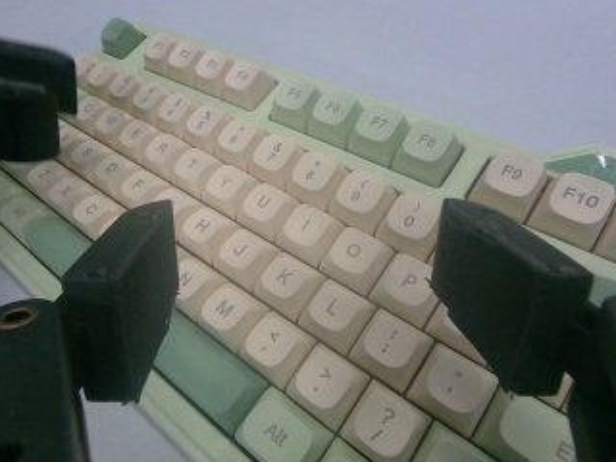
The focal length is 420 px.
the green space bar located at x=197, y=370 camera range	123 millimeters.
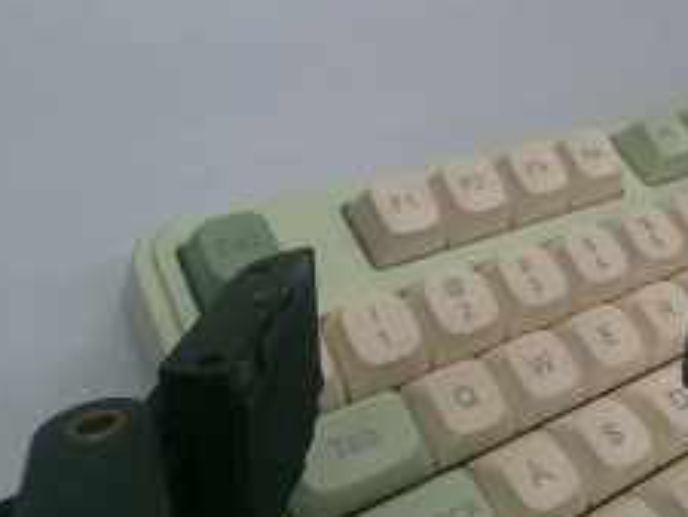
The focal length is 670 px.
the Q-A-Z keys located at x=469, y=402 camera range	123 millimeters.
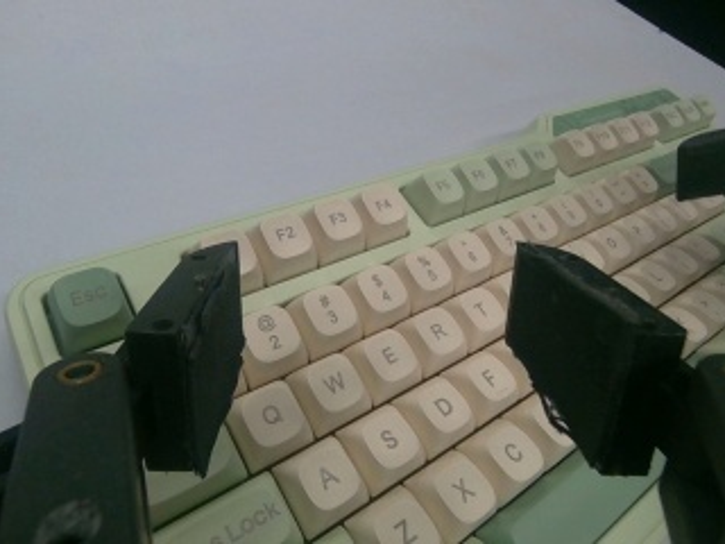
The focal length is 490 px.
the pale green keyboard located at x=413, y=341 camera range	145 millimeters.
